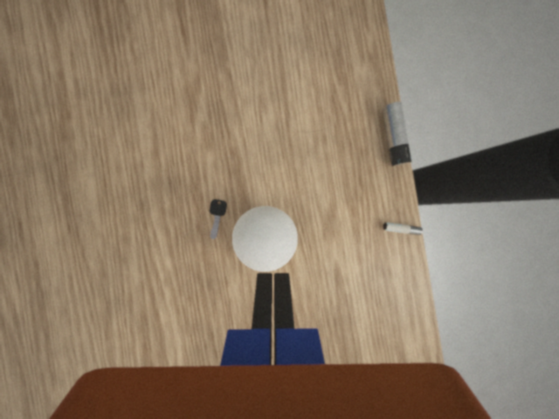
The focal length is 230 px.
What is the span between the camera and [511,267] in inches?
36.79

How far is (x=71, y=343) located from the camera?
0.836 ft

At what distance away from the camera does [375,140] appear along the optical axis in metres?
0.277

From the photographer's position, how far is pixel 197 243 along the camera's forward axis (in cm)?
26.4

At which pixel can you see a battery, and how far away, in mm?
[403,228], 267 mm

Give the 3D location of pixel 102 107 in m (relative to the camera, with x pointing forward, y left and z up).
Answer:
(0.260, 0.202, 0.116)

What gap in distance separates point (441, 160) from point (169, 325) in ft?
3.539

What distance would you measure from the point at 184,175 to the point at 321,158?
163mm

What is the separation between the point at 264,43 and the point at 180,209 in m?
0.220

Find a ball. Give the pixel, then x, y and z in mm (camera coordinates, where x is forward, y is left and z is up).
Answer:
(265, 238), at (202, 13, -26)

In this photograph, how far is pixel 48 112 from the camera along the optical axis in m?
0.256

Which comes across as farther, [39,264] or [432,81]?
[432,81]

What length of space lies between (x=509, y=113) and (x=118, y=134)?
4.467ft

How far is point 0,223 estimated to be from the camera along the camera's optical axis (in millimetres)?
252

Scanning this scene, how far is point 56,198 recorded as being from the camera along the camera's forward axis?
256 mm

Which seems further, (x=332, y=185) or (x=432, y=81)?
(x=432, y=81)

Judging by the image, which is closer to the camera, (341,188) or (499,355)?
(341,188)

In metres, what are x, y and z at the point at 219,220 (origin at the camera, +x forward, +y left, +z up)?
(0.265, 0.070, -0.013)

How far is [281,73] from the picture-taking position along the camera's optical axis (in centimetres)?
27.2

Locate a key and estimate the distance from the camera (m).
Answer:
[217,213], 0.263 m
